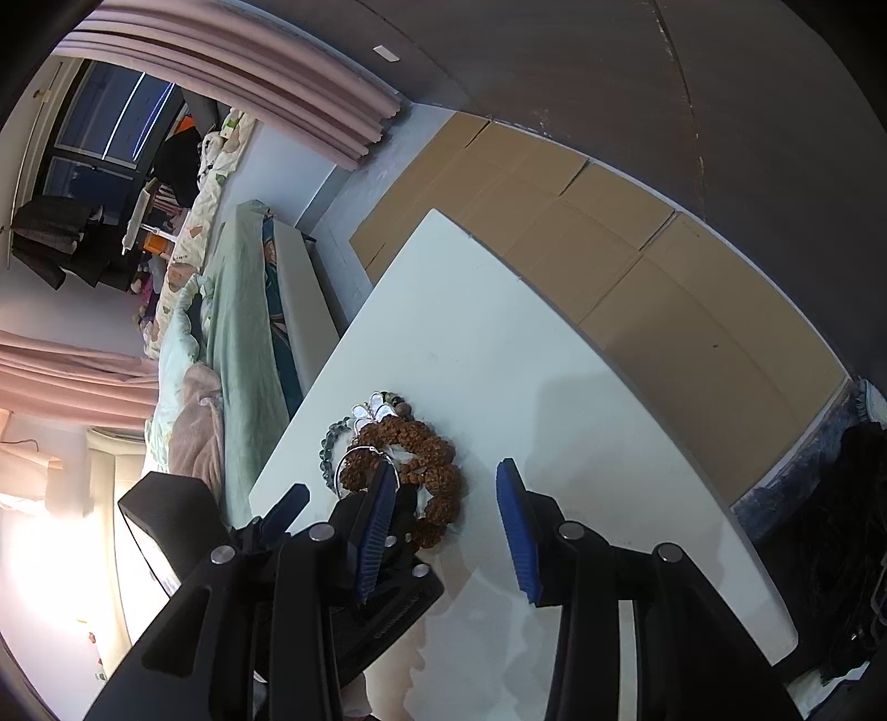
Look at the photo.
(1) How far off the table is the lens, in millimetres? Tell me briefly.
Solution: The camera is at 157 millimetres.
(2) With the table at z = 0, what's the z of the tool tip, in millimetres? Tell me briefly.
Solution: I'd estimate 56 millimetres.
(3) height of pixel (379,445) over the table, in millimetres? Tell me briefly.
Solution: It's 18 millimetres up.
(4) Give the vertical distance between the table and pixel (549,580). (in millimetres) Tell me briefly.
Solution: It's 88 millimetres up.
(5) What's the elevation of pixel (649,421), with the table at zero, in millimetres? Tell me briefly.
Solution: It's 0 millimetres up.
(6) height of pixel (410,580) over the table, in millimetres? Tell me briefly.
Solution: Its height is 57 millimetres.
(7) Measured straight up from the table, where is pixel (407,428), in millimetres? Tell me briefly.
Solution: Its height is 17 millimetres.
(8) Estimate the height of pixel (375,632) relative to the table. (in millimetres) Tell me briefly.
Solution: It's 76 millimetres up.
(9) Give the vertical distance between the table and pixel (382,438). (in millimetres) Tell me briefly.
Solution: Its height is 20 millimetres.
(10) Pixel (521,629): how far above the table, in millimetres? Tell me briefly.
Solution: Its height is 0 millimetres.
